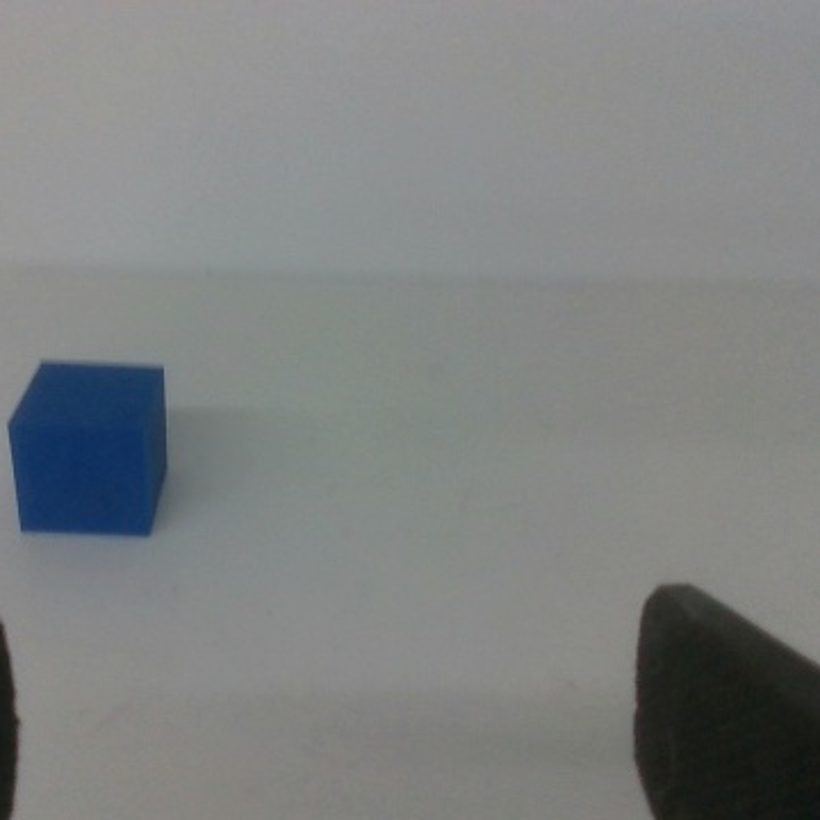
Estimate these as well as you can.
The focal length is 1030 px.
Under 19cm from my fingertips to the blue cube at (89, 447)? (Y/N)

N

